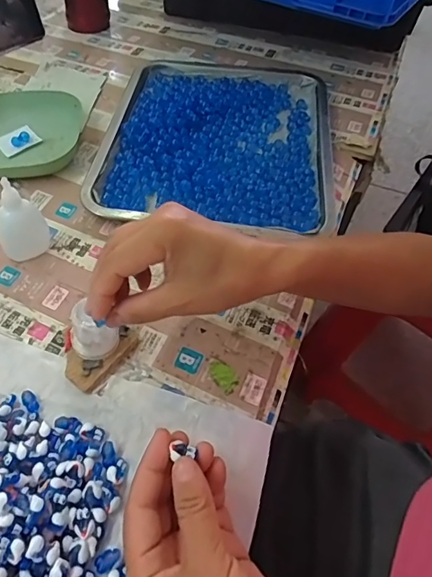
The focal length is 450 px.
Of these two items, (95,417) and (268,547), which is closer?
(95,417)

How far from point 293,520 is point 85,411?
0.242 metres

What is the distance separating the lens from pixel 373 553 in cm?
42.8

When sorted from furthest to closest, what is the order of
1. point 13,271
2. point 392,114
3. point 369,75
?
1. point 392,114
2. point 369,75
3. point 13,271

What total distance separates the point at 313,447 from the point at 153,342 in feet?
0.685

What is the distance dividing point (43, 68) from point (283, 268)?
1.693 feet

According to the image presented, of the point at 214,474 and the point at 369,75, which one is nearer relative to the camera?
the point at 214,474

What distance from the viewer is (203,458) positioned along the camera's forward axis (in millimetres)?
301

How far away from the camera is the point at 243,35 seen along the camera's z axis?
2.345 ft

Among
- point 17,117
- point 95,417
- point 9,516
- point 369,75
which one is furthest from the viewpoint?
point 369,75

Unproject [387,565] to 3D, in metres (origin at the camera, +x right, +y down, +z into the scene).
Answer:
(0.132, 0.217, 0.417)

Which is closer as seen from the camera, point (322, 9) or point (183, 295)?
point (183, 295)

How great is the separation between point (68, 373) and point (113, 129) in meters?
0.310

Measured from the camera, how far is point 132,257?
28.4cm

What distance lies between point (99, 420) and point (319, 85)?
1.603 feet

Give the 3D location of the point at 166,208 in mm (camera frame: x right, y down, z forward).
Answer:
(-34, -54, 294)

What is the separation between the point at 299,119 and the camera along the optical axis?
0.561 metres

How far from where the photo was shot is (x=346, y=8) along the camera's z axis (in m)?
0.541

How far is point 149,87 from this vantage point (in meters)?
0.583

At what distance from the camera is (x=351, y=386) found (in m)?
1.029

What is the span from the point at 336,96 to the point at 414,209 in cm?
27.4

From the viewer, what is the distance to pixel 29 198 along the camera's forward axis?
474 millimetres

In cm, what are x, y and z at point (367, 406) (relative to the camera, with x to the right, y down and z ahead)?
(30.9, 23.5, 103.8)
